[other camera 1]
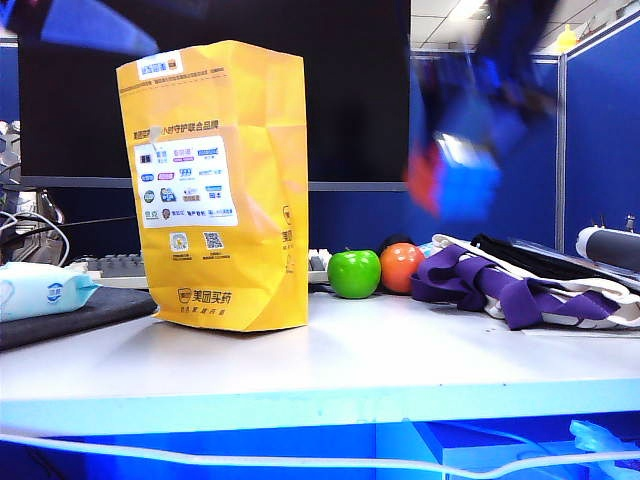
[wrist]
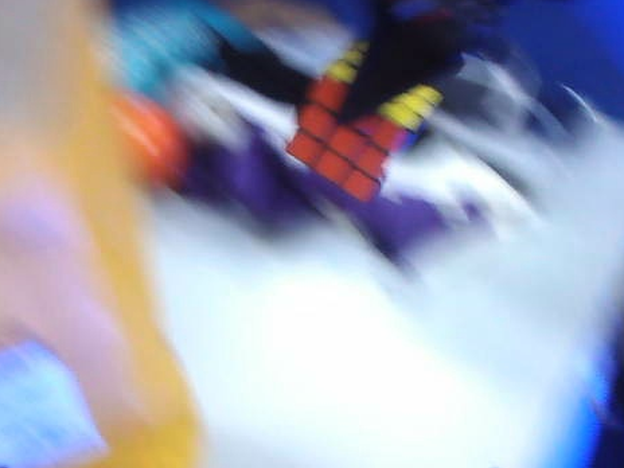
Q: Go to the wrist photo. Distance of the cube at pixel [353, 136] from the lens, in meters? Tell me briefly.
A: The depth of the cube at pixel [353, 136] is 0.320 m.
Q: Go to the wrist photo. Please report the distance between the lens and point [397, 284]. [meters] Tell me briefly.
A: In camera coordinates, point [397, 284] has a depth of 0.487 m.
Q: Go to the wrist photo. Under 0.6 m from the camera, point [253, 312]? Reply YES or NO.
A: YES
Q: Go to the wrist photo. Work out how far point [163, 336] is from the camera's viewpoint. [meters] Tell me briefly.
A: From the lens, point [163, 336] is about 0.273 m away.
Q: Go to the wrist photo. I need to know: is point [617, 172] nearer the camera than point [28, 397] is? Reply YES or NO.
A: NO
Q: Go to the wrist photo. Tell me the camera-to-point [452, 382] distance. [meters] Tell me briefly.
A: Point [452, 382] sits 0.417 m from the camera.
